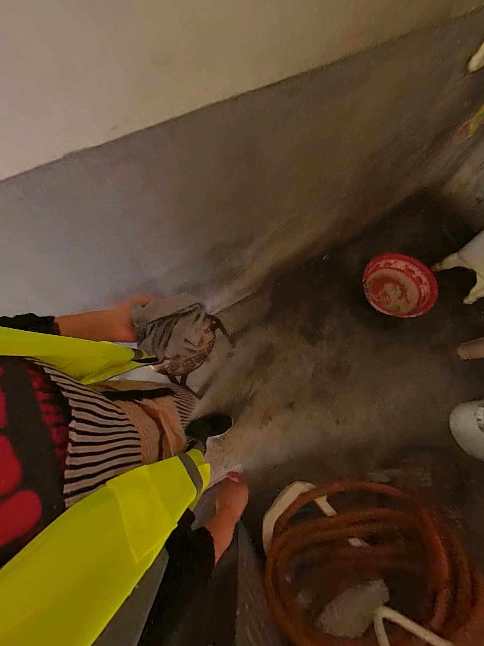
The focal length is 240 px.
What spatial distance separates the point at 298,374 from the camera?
4.038 feet

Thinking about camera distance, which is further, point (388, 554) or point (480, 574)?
point (388, 554)

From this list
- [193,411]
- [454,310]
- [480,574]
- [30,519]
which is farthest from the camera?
[454,310]

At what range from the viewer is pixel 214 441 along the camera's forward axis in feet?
3.732

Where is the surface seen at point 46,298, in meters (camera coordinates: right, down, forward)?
(-0.506, -0.062, 0.616)

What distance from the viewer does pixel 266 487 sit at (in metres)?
1.043

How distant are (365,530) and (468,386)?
2.836 feet

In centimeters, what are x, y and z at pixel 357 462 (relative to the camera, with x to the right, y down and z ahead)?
(50.6, 61.4, 104.6)

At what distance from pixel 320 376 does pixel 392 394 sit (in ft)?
1.153

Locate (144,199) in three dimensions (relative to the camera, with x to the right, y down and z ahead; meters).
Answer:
(-0.232, -0.294, 0.566)

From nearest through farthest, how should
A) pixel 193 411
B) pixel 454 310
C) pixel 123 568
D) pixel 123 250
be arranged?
pixel 123 568
pixel 123 250
pixel 193 411
pixel 454 310

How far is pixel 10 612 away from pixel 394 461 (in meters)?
1.301

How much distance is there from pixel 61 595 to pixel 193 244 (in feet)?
2.519

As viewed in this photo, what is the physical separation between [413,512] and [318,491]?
0.342 meters

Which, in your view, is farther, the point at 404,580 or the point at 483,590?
the point at 404,580

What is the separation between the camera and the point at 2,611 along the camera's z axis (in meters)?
0.128

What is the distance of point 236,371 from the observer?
4.149 ft

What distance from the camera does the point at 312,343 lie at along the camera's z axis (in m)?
1.288

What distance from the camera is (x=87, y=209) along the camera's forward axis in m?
0.521

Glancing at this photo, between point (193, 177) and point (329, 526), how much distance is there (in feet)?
4.092

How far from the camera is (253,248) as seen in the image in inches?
36.49

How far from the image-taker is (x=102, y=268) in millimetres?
646
